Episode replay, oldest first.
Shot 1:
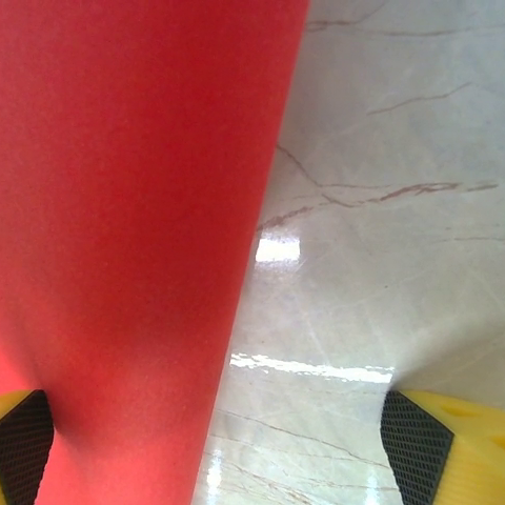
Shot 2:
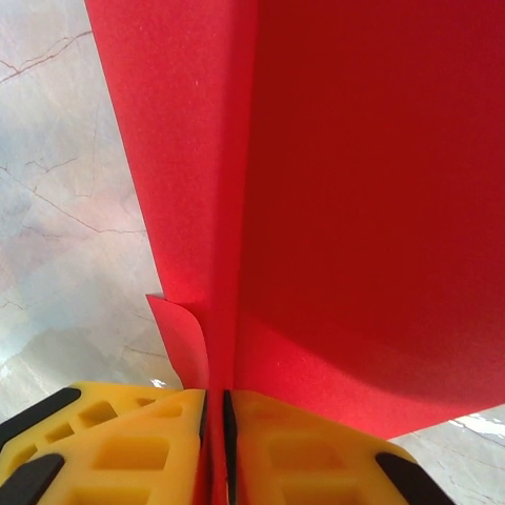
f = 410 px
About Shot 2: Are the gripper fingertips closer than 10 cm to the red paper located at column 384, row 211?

Yes

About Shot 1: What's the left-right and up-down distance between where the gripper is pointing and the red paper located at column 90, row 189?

Left: 2.2 cm, up: 5.1 cm

